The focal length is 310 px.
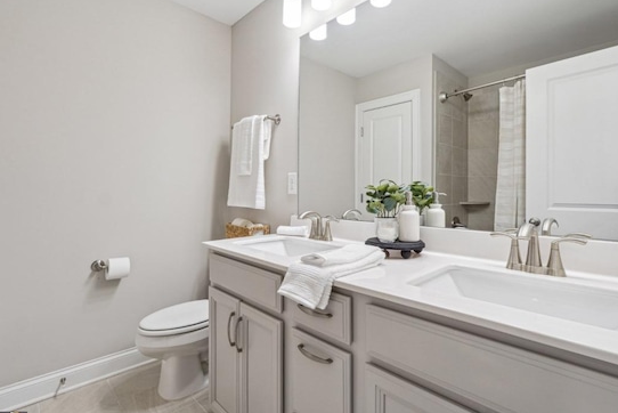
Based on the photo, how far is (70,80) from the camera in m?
1.74

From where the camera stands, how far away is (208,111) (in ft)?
7.48

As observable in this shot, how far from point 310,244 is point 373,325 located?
0.75 meters

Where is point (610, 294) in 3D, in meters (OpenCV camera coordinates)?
(0.71, 0.21, 0.72)

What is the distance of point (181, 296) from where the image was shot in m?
2.24

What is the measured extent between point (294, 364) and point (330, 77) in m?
1.37

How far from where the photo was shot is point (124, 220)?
1.97 meters

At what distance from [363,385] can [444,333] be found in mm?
307

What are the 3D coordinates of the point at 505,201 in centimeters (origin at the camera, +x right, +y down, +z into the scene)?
(69, -2, 107)

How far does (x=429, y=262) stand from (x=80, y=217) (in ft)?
6.15

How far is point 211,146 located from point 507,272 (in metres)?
2.03

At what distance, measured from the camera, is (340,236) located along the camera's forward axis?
1617 mm

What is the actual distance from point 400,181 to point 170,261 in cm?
164

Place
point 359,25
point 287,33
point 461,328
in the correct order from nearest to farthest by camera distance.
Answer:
1. point 461,328
2. point 359,25
3. point 287,33

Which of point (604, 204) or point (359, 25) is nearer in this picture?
point (604, 204)

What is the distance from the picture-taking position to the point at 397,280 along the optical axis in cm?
86

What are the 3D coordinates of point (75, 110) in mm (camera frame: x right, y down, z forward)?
(-1305, -544, 1769)

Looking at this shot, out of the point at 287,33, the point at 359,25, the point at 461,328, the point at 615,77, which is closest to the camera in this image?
the point at 461,328

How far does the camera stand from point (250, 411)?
124 cm

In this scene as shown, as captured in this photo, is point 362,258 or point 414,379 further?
point 362,258

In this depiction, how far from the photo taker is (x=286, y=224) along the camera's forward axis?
1930 mm

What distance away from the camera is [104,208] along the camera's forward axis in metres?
1.90

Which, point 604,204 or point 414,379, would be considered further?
point 604,204
